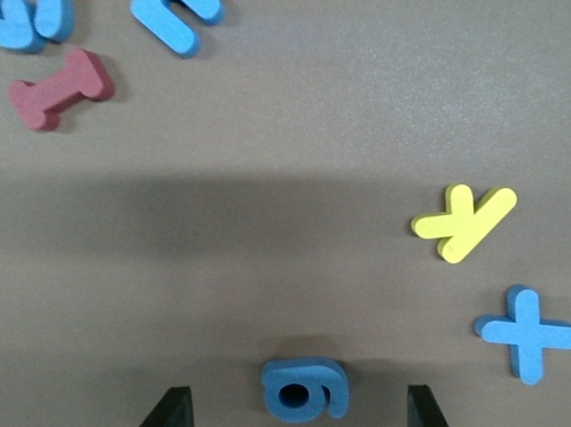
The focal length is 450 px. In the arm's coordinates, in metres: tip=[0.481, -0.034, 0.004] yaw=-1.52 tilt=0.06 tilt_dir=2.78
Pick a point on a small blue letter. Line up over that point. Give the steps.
Small blue letter: at (303, 388)
Spot straight below the gripper: (301, 392)
Gap right in the image ~ 0.001 m
Gap up in the image ~ -0.002 m
Image right, in the arm's axes = (cos(yaw), sin(yaw)) = (cos(-1.52), sin(-1.52)) = (0.051, -0.999)
Image up, in the arm's axes = (-sin(yaw), cos(yaw)) = (0.999, 0.051)
Move = gap right * image right + gap up * image up = 0.001 * (0.051, -0.999) + (-0.002) * (0.999, 0.051) = (-0.002, -0.001) m
Goal = tip + move = (0.481, -0.034) + (-0.002, -0.001) = (0.479, -0.035) m
Length of the move = sqrt((-0.002)**2 + (-0.001)**2) = 0.002 m
Lined up before the move (within 0.02 m)? 0.002 < 0.02, so yes
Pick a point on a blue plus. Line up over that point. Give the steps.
Blue plus: at (530, 333)
Spot straight below the gripper: (301, 392)
Gap right in the image ~ 0.085 m
Gap up in the image ~ 0.024 m
Image right, in the arm's axes = (cos(yaw), sin(yaw)) = (cos(-1.52), sin(-1.52)) = (0.051, -0.999)
Image up, in the arm's axes = (-sin(yaw), cos(yaw)) = (0.999, 0.051)
Move = gap right * image right + gap up * image up = 0.085 * (0.051, -0.999) + 0.024 * (0.999, 0.051) = (0.028, -0.084) m
Goal = tip + move = (0.481, -0.034) + (0.028, -0.084) = (0.509, -0.118) m
Length of the move = sqrt(0.028**2 + (-0.084)**2) = 0.089 m
Lined up before the move (within 0.02 m)? 0.089 >= 0.02, so no
